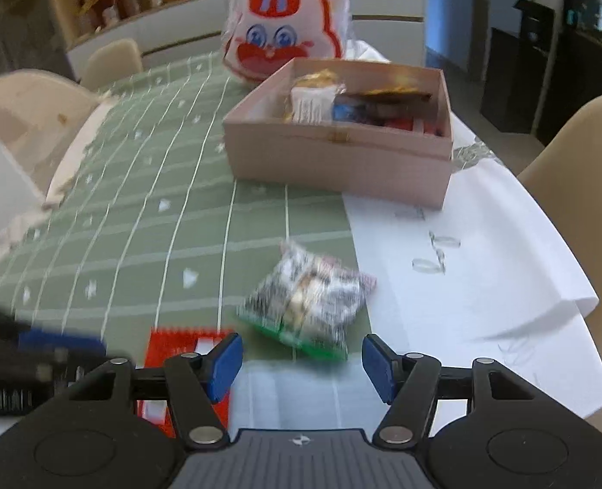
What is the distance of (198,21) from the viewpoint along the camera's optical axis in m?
1.121

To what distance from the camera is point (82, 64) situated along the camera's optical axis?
1.145 meters

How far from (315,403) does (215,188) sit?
228mm

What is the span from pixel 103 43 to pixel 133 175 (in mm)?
1373

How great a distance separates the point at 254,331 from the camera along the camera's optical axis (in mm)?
204

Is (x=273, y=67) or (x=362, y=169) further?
(x=273, y=67)

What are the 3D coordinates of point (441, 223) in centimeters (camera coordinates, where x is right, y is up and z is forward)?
(11.8, 1.8, 25.2)

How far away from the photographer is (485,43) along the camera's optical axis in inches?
86.52

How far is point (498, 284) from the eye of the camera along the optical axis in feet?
0.670

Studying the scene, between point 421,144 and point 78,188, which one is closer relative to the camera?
point 421,144

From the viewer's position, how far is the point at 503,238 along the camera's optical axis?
0.227 meters

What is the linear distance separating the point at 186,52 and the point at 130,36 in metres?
0.308

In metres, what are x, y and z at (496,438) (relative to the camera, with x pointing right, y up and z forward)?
(0.037, -0.036, 0.045)

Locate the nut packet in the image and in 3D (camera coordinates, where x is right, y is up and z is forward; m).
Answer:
(310, 300), at (0.006, -0.034, 0.191)

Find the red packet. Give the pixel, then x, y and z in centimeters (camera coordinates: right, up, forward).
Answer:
[185, 344], at (-7.7, -6.5, 19.7)

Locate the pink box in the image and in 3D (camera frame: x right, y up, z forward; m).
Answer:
(340, 162), at (0.033, 0.069, 0.265)

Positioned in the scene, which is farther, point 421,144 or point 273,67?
point 273,67

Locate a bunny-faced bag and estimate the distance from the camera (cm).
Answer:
(284, 37), 40.7 cm

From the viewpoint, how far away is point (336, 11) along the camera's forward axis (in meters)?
0.374

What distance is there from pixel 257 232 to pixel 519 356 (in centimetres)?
22.0

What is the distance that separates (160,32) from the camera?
3.706 ft

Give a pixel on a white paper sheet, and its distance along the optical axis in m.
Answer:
(470,249), 0.231 m
